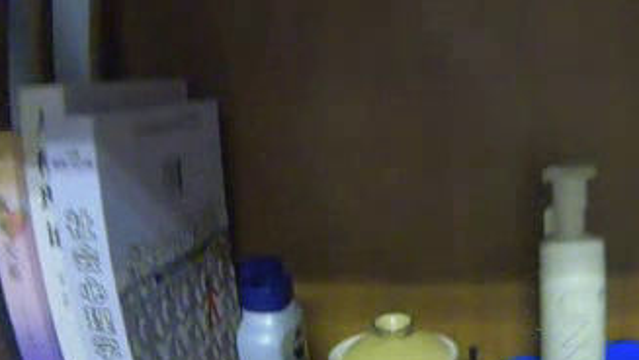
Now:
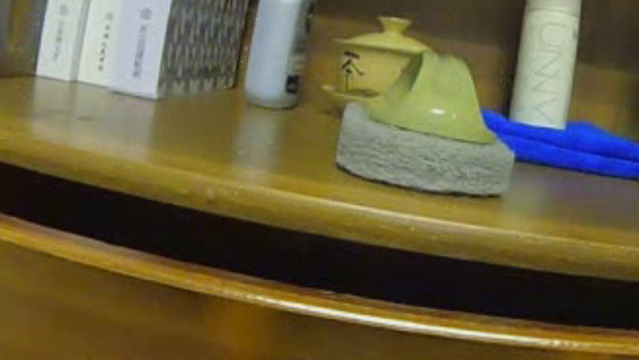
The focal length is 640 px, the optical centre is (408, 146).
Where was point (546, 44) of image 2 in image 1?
[570, 313]
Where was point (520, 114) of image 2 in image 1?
out of view
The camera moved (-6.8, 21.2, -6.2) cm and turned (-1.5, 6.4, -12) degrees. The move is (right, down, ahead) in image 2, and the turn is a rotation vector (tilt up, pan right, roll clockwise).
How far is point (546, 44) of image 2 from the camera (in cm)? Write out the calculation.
Match in image 1: (570, 313)
Lens distortion: too large to triangulate
Estimated depth ≈ 45.8 cm
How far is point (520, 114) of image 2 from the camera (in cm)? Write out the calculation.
Match in image 1: out of view, so can't triangulate
Estimated depth ≈ 46.5 cm
